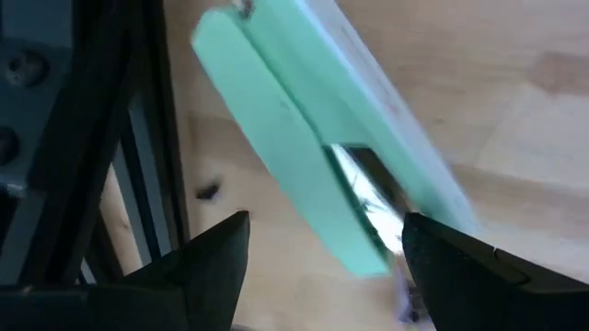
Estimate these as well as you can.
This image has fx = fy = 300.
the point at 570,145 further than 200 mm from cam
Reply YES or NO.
NO
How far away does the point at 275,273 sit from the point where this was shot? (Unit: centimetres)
From the lens, the point at 275,273 is about 18.8 cm away.
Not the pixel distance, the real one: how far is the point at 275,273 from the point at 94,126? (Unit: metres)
The straight-line distance between the point at 275,273 and the point at 94,126 is 0.136 m.
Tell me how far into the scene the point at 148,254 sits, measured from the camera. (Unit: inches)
The z-distance from the camera to the point at 148,254 is 6.6 in.
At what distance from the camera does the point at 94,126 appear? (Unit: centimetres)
In camera coordinates, the point at 94,126 has a depth of 8.6 cm.
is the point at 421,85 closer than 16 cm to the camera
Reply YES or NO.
YES
